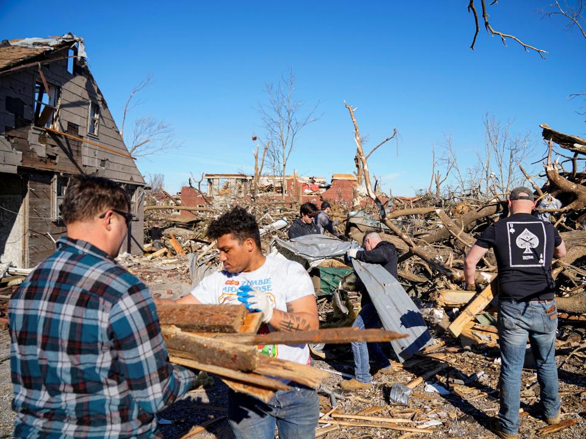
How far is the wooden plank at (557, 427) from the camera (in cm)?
383.3
